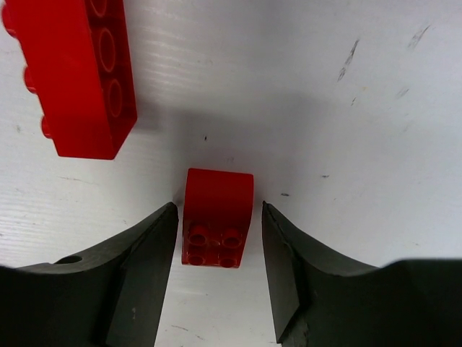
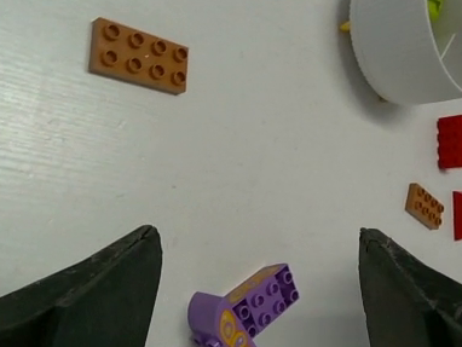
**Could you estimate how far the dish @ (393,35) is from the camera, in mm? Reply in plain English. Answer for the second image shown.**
In camera coordinates, the dish @ (393,35) has a depth of 398 mm.

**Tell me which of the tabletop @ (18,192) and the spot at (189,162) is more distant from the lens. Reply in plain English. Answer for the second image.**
Between the tabletop @ (18,192) and the spot at (189,162), the one lying at greater depth is the spot at (189,162).

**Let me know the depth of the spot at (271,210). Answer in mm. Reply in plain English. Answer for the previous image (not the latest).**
Measured from the camera, the spot at (271,210) is 130 mm away.

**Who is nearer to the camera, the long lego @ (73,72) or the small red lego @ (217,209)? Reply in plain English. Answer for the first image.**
When the long lego @ (73,72) and the small red lego @ (217,209) are compared by distance to the camera, the closer is the long lego.

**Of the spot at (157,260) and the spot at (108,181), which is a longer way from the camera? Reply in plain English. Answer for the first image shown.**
Depth comparison of the spot at (157,260) and the spot at (108,181): the farther is the spot at (108,181).

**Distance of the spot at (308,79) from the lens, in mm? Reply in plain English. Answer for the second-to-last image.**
Relative to the camera, the spot at (308,79) sits at a depth of 110 mm.

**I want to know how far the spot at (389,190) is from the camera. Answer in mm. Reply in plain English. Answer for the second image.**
The spot at (389,190) has a depth from the camera of 488 mm.

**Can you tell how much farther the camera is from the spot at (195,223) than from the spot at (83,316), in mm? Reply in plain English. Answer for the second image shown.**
The extra depth of the spot at (195,223) over the spot at (83,316) is 241 mm.

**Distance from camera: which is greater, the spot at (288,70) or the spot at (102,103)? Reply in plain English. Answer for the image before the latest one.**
From the camera's viewpoint, the farther of the spot at (288,70) and the spot at (102,103) is the spot at (288,70).

